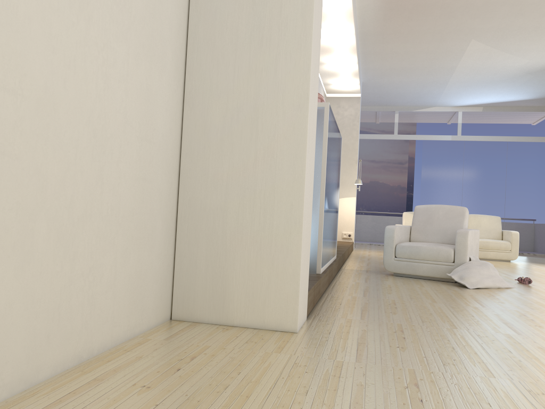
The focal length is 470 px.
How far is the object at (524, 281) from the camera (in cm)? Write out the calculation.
Edge pixels: (516, 280), (532, 281)
Physical size ≈ 17.6 cm
Apparent size = √((532 - 516)² + (281 - 280)²) = 16 px
Depth = focal length · physical size / apparent size = 470 · 17.6 / 16 = 517.0 cm
